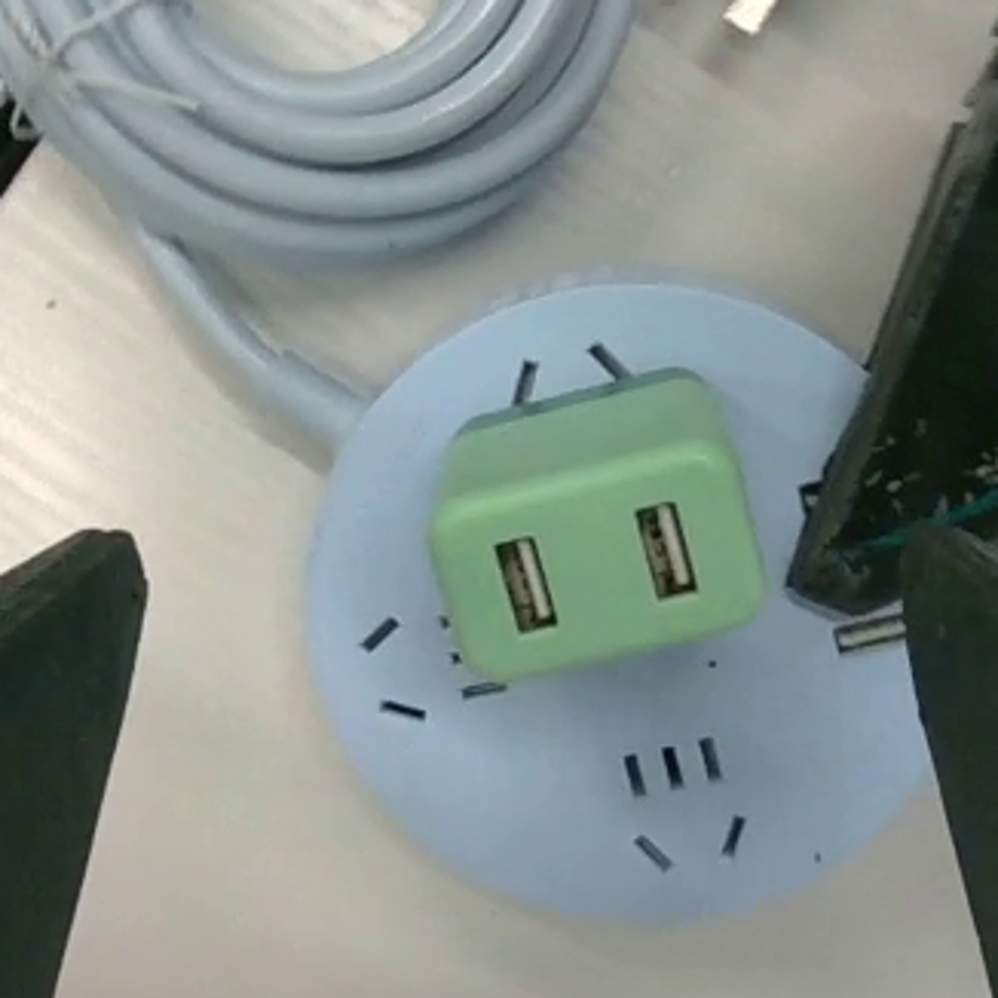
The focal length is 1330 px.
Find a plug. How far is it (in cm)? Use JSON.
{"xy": [595, 549], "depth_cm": 17.8}
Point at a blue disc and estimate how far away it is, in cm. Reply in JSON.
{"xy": [647, 788], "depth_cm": 22.5}
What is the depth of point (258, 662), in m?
0.24
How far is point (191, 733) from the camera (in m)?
0.24
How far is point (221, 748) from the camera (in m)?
0.24
